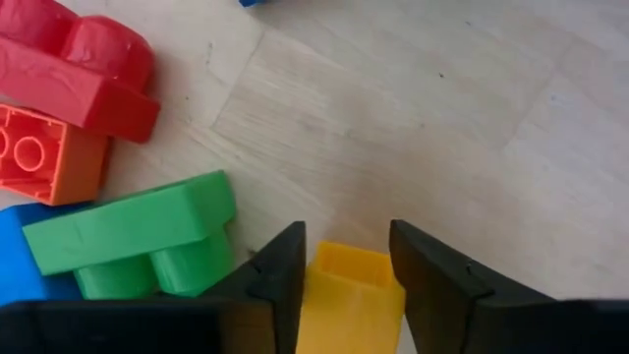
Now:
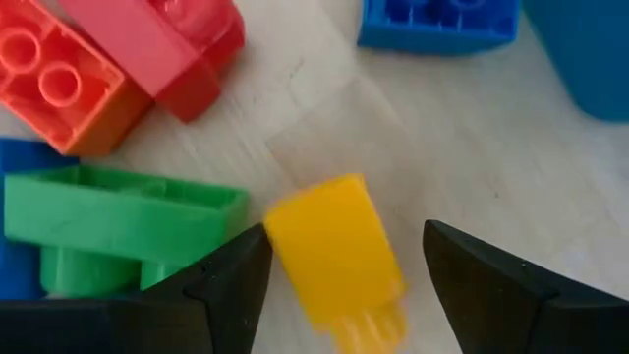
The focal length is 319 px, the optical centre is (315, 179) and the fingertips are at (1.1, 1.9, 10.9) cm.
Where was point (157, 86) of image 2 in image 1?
[82, 119]
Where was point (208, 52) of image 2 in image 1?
[120, 75]
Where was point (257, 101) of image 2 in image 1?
[189, 98]
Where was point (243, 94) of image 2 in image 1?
[176, 98]
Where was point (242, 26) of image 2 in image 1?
[143, 41]
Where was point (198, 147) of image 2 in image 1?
[161, 158]
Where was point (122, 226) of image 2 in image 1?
[116, 233]
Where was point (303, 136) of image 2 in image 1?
[238, 108]
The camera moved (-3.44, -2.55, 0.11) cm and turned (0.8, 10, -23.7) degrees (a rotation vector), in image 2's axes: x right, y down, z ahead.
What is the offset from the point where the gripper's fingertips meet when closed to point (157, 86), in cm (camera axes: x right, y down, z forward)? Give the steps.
In image 1: (82, 119)
Lens distortion: small
With the camera's turn undone = (82, 119) rotated by (-0.8, -10, 23.7) degrees = (39, 1)
Shift in x = 39 - 157 = -118 px
Pixels from centre = 39 - 315 = -276 px
Depth = (focal length · move right - pixels from centre · move ahead) / shift = (319 · (-3.44) - (-276) · 0.11) / (-118) = (-1097.36 - (-30.36)) / (-118) = -1067 / (-118) = 9.0 cm
Right of the camera = (x - centre x) · depth / focal length = (157 - 315) · 9.0 / 319 = -4.5 cm
Down from the camera = (y - centre y) · depth / focal length = (86 - 179) · 9.0 / 319 = -2.6 cm
Offset = (right, down, depth) - fingertips = (-4.5, -2.6, 9.0) - (1.1, 1.9, 10.9) = (-5.6, -4.5, -1.9) cm
Between the fingers? no
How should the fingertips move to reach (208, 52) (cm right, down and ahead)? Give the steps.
In image 1: (120, 75)
Lens distortion: small
With the camera's turn undone = (120, 75) rotated by (-0.8, -10, 23.7) degrees = (105, -22)
Shift in x = 105 - 208 = -103 px
Pixels from centre = 105 - 315 = -210 px
Depth = (focal length · move right - pixels from centre · move ahead) / shift = (319 · (-3.44) - (-210) · 0.11) / (-103) = (-1097.36 - (-23.1)) / (-103) = -1074.26 / (-103) = 10.4 cm
Right of the camera = (x - centre x) · depth / focal length = (208 - 315) · 10.4 / 319 = -3.5 cm
Down from the camera = (y - centre y) · depth / focal length = (52 - 179) · 10.4 / 319 = -4.1 cm
Offset = (right, down, depth) - fingertips = (-3.5, -4.1, 10.4) - (1.1, 1.9, 10.9) = (-4.6, -6.0, -0.5) cm
Between the fingers? no
